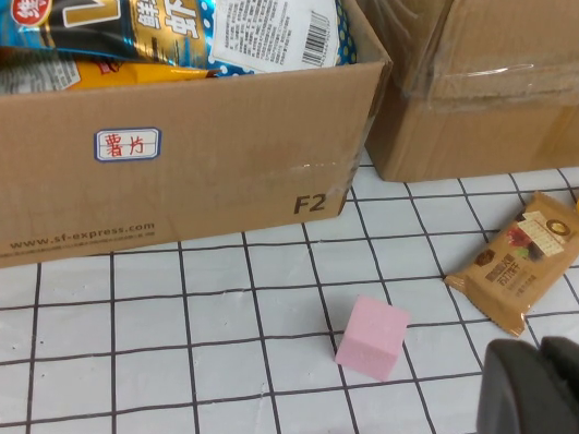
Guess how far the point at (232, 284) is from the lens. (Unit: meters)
about 0.457 meters
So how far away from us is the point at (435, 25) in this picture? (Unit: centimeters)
about 42.9 centimeters
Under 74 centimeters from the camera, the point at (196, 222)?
yes
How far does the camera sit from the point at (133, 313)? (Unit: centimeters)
about 43.1 centimeters
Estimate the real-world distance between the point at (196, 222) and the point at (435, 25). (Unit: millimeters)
about 207 millimeters
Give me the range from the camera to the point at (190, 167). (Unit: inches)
about 16.4 inches
